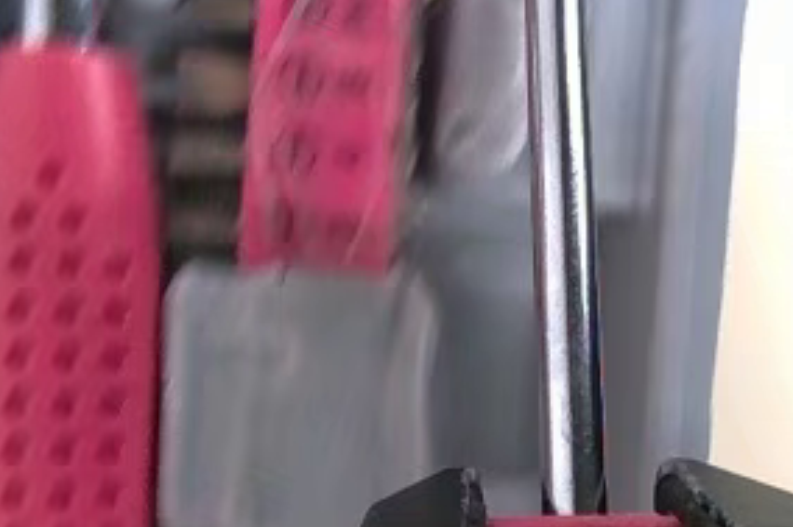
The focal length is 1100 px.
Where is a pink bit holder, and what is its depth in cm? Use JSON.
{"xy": [339, 32], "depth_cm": 11.7}
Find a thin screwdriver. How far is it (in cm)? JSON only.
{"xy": [554, 255], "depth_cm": 10.3}
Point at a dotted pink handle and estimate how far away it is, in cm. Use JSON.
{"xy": [29, 508], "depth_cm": 11.3}
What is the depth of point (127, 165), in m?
0.115
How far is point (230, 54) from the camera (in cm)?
12.0
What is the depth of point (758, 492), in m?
0.086
